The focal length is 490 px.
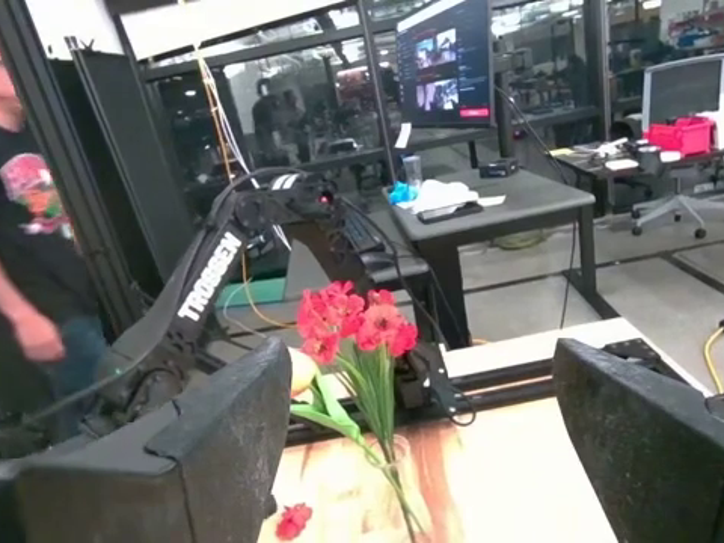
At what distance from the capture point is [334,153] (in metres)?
3.688

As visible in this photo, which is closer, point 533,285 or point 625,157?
point 625,157

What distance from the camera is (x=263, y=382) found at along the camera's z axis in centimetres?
8.5

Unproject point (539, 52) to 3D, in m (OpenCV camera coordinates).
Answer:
(1.239, -1.531, 3.337)

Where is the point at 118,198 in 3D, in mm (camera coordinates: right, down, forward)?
(-1291, -388, 2648)

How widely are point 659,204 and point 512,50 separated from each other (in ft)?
4.940

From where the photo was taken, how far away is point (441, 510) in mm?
575

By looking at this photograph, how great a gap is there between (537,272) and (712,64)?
62.48 inches

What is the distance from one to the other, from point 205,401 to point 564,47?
3886 mm

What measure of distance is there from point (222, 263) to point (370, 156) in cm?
321.9

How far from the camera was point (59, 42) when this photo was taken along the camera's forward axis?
8.949ft

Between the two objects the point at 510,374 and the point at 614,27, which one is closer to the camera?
the point at 510,374

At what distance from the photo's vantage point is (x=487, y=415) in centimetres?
71.3

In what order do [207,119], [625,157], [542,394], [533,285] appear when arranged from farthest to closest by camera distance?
1. [207,119]
2. [533,285]
3. [625,157]
4. [542,394]

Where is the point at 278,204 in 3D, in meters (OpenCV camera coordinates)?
(-0.086, -0.069, 0.510)

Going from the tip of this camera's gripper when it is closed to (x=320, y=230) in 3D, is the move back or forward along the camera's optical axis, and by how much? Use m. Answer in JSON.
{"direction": "forward", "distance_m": 0.446}

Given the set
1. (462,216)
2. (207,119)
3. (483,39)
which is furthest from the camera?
(207,119)

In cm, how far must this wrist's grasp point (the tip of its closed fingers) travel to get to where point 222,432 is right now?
5.3

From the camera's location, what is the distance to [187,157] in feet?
11.980

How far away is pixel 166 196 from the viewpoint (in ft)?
9.986

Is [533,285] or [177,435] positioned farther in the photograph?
[533,285]

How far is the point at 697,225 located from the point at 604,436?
386.2cm

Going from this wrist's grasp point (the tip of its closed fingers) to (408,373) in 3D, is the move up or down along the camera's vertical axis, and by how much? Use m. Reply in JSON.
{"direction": "down", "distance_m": 0.129}

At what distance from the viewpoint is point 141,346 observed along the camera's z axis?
17.14 inches

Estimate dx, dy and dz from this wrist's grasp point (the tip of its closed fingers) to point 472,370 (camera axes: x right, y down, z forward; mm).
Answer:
(174, 150, 717)

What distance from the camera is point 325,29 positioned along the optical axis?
3.437 m

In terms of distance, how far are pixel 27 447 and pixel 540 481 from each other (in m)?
0.742
